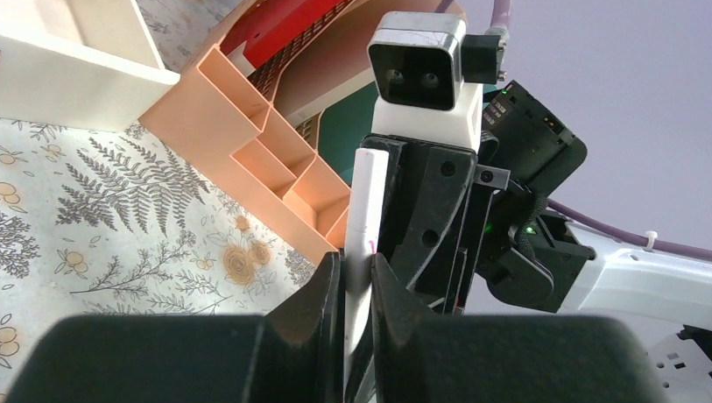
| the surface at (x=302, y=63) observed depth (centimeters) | 50.5 |
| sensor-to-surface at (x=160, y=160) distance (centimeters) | 37.3 |
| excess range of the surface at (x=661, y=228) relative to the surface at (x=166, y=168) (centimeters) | 24.9 |
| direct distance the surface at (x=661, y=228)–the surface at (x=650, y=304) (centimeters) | 45.0 |
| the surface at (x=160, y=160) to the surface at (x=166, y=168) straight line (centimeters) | 0.9 |
